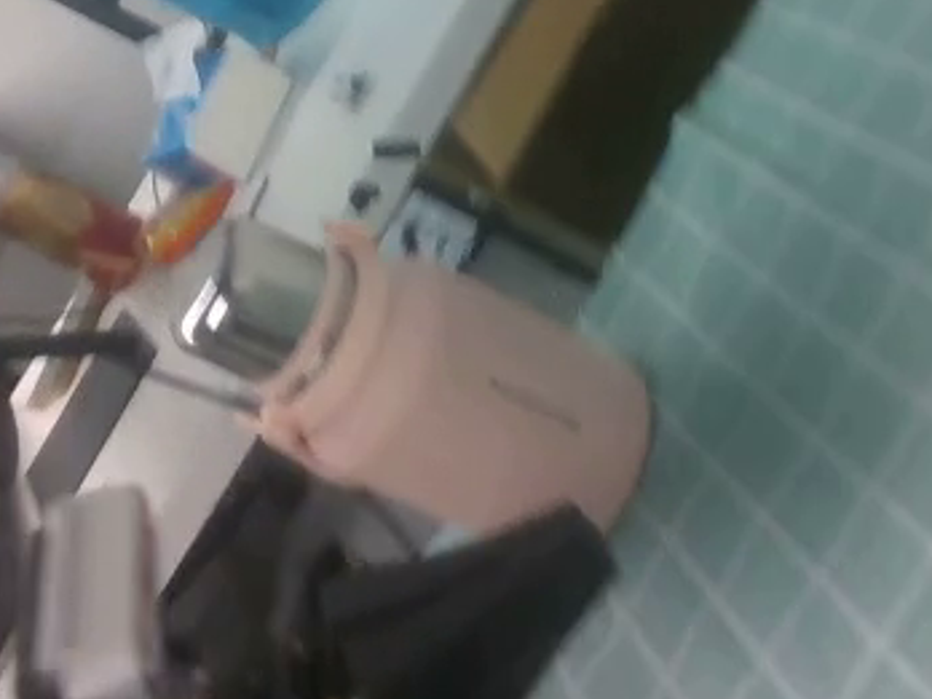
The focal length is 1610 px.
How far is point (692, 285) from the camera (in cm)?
85.6
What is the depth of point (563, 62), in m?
2.009
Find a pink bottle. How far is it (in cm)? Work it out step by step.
Location: (429, 392)
Edges: (304, 336), (635, 482)
Span in the image = sqrt((635 - 304)^2 + (482 - 336)^2) = 362 px
Physical span: about 18.2 cm
Depth = focal length * physical span / span in the image = 1610 * 18.2 / 362 = 80.9 cm
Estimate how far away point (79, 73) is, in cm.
392.5
